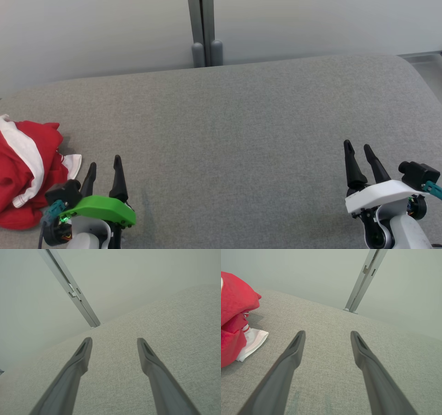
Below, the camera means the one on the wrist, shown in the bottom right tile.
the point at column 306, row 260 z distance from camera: 0.538 meters
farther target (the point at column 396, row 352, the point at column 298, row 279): The point at column 298, row 279
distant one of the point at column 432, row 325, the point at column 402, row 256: The point at column 432, row 325
